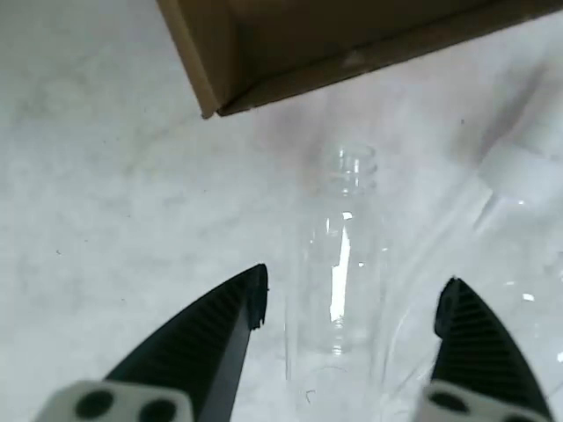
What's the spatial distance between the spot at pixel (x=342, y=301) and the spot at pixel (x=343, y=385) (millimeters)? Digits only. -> 54
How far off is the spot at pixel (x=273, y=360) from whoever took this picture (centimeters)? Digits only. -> 20.6
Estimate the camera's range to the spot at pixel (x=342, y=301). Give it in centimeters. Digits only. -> 18.8
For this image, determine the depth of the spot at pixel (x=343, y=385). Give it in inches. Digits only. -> 8.3
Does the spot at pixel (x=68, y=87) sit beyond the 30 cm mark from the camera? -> no
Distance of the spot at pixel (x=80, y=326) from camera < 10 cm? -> no
